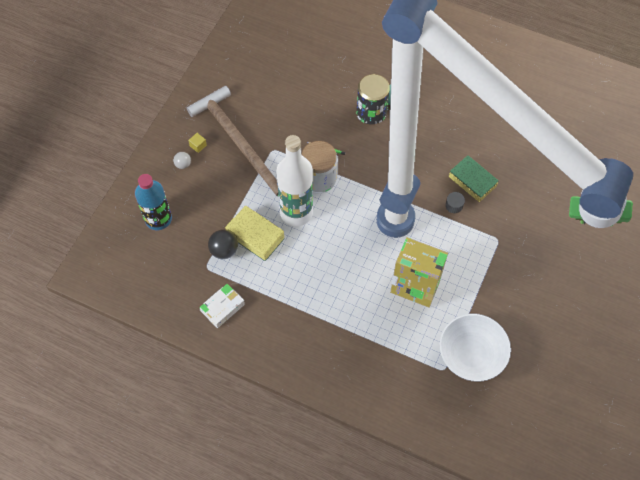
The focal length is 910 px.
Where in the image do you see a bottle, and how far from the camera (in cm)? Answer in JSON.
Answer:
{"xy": [295, 185], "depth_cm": 191.1}

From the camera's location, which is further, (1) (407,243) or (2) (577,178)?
(1) (407,243)

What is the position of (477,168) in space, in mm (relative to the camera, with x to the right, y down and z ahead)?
(366, -166, 2115)

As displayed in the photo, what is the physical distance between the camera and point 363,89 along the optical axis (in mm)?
2113

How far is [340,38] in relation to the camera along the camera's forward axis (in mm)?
2316

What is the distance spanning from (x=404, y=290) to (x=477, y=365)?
0.221 m

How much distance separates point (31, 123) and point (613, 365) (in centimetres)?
216.5

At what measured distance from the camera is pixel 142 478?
2641 millimetres

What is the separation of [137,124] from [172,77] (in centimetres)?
22.8

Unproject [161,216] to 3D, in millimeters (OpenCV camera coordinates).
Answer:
(-353, -52, 2026)

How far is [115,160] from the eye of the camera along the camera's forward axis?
3.115 m

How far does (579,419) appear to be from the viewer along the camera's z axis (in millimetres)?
1881

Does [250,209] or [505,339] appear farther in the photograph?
[250,209]

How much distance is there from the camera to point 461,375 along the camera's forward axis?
1887 mm

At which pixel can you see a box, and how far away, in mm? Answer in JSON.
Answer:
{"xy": [222, 305], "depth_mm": 1966}

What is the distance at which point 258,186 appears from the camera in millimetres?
2125

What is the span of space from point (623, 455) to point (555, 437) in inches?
5.47

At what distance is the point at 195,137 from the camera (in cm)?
215.1
